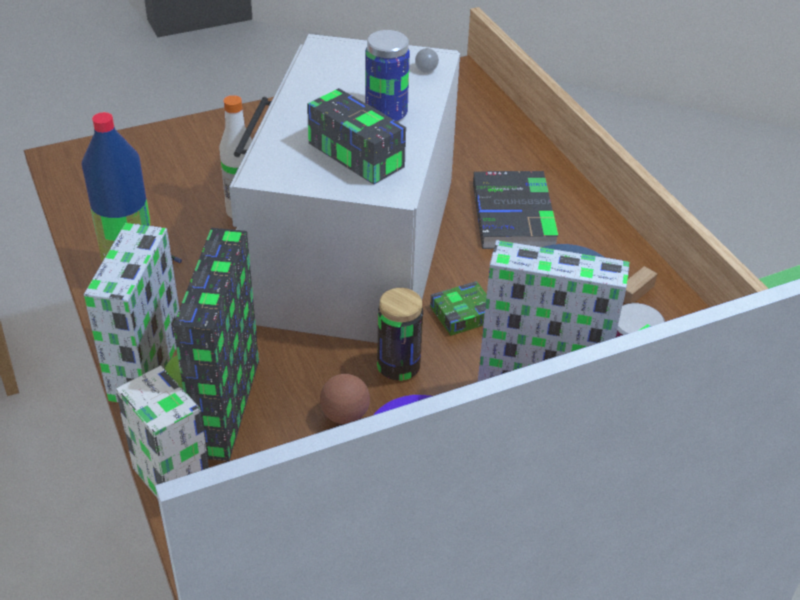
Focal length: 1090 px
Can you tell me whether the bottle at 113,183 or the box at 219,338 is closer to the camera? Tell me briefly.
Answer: Closer: the box
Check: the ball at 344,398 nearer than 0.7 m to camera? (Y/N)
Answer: N
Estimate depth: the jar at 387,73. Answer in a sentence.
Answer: The jar at 387,73 sits about 1.64 m away.
